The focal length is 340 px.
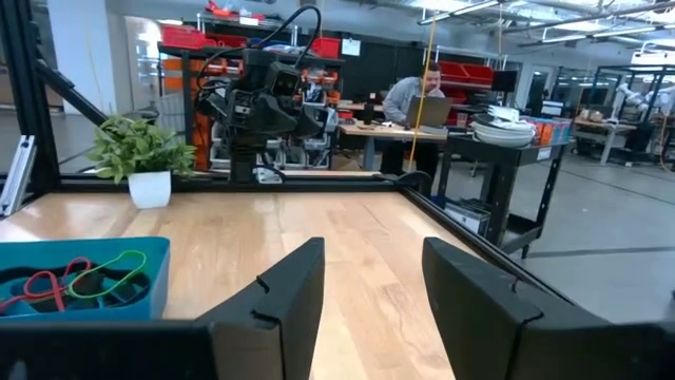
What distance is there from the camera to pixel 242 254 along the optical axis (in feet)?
1.568

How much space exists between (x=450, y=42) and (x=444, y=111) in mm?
2831

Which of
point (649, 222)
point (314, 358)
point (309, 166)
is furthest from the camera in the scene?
point (649, 222)

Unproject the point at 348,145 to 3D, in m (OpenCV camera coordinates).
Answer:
(0.084, -0.412, 3.018)

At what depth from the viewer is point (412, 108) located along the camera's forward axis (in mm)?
2692

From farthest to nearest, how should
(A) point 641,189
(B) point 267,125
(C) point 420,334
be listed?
(A) point 641,189, (B) point 267,125, (C) point 420,334

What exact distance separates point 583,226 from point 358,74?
3023 mm

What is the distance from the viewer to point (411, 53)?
462.2cm

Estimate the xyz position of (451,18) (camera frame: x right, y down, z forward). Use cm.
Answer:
(160.0, -245.8, 482.6)

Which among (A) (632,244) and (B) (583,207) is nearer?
(A) (632,244)

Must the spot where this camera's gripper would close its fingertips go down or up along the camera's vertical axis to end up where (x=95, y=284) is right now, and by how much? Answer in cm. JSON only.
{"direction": "down", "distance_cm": 6.6}

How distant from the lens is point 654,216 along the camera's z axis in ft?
10.874

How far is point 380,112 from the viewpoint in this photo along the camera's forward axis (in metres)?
3.077

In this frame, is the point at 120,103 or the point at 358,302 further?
the point at 120,103

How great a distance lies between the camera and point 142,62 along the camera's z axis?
448.6cm

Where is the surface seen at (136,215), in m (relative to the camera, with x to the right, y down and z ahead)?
(-0.340, 0.040, 0.572)

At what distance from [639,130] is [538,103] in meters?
1.425

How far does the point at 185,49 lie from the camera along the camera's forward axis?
86.73 inches

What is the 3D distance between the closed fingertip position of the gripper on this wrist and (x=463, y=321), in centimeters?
3.7

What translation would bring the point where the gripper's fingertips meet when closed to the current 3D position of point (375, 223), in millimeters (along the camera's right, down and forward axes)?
(57, 38, 515)

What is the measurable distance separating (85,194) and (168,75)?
6.775ft

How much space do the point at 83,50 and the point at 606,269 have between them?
18.547 ft

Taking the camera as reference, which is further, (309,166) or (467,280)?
(309,166)

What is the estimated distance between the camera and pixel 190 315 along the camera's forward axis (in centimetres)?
35.2

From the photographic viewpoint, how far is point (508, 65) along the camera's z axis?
489.4 centimetres

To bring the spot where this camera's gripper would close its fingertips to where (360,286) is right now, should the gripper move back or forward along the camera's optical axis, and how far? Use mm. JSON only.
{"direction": "forward", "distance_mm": 317}

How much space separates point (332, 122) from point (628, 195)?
150.60 inches
